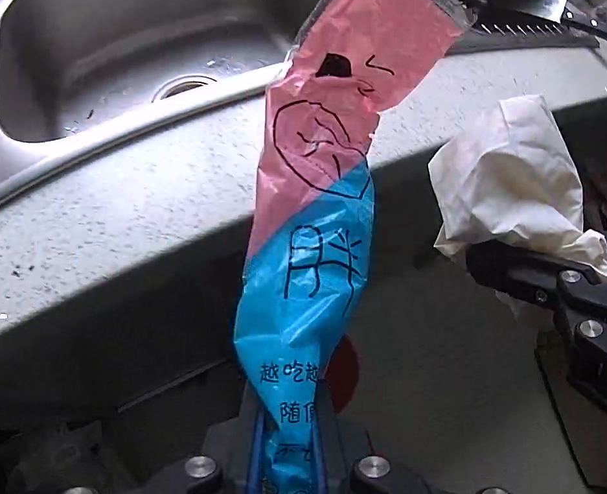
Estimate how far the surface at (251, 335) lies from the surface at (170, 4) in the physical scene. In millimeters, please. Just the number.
590
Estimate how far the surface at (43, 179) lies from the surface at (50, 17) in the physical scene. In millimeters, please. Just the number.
352
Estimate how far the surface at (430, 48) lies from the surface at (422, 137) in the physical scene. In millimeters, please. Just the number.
174
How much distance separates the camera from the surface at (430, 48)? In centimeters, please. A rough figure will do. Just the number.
12
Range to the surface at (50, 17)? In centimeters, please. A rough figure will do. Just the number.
39
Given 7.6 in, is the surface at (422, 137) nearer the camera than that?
no
